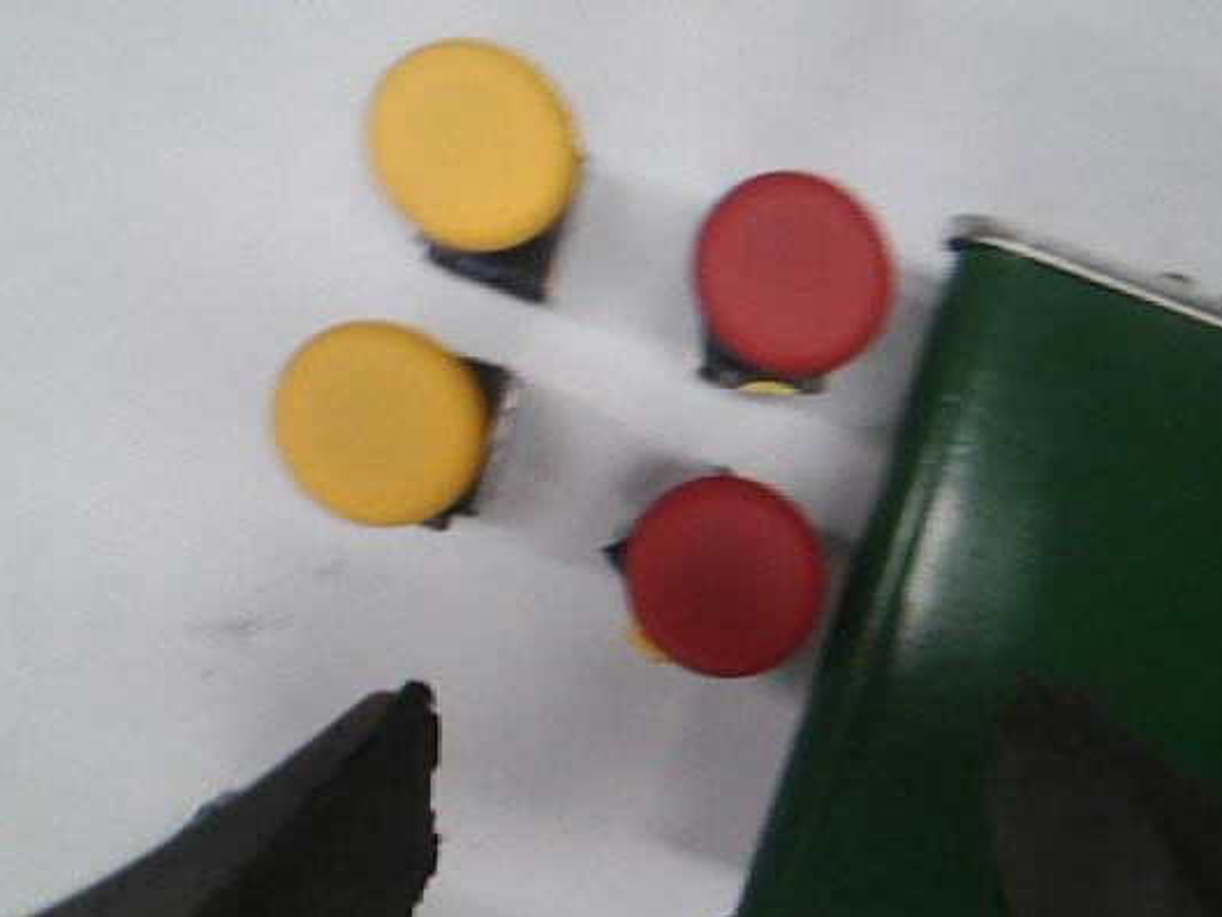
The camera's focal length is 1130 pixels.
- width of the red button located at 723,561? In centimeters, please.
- Roughly 3.8 cm.
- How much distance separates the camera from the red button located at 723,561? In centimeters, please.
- Somewhere near 21.1 cm.
